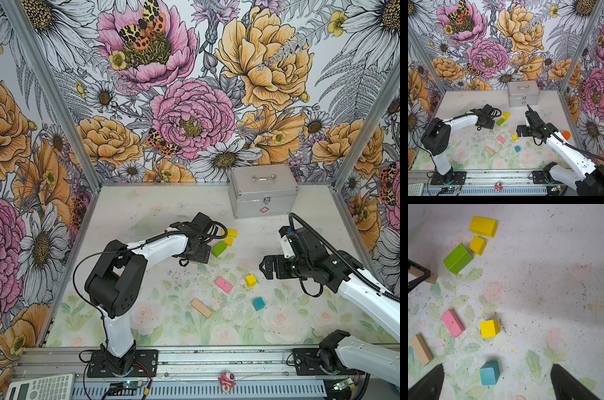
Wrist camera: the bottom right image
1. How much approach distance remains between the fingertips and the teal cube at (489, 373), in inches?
approx. 2.9 in
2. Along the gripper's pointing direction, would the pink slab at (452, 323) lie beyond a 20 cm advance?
no
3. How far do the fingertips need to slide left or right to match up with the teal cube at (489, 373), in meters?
left: 0.014 m
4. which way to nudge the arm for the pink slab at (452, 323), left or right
left
